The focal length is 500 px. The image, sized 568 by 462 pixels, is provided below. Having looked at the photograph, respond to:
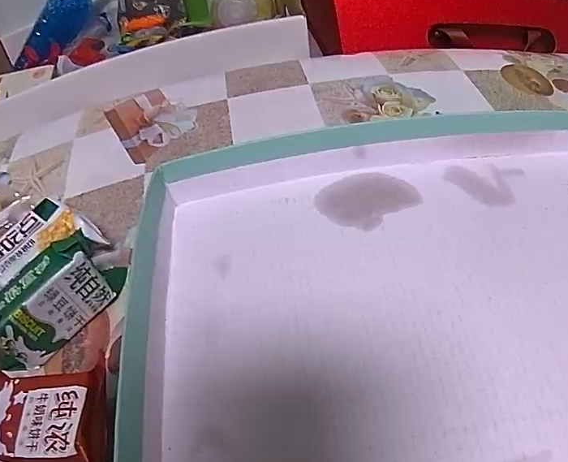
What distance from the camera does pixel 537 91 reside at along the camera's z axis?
1.164ft

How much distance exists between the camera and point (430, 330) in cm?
20.8

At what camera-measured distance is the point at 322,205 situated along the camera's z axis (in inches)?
10.97

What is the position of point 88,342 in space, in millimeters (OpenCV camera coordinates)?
(-100, 53, 237)

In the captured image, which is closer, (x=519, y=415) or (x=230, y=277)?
(x=519, y=415)

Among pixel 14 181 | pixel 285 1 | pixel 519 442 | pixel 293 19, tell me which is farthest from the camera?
pixel 285 1

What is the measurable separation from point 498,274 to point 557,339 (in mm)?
44

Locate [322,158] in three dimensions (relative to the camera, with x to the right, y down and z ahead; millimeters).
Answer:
(22, -43, 293)

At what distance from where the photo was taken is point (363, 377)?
197 millimetres

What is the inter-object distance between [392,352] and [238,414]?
70 mm

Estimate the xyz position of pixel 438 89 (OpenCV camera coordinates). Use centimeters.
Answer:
(11.4, -11.3, 36.0)

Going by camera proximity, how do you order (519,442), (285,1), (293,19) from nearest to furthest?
(519,442), (293,19), (285,1)

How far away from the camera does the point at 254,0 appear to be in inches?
19.23

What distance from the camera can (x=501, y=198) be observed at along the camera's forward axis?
0.266m

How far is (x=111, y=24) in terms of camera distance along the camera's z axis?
61.5 centimetres

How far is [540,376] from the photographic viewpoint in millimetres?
184

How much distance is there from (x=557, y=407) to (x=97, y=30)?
2.146 ft

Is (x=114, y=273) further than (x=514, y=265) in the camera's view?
Yes

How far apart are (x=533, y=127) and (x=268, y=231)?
0.179m

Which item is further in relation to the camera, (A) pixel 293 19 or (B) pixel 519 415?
(A) pixel 293 19

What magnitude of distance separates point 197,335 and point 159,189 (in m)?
0.097

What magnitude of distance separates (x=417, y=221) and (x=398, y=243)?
0.77 inches

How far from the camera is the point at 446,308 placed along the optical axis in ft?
0.707
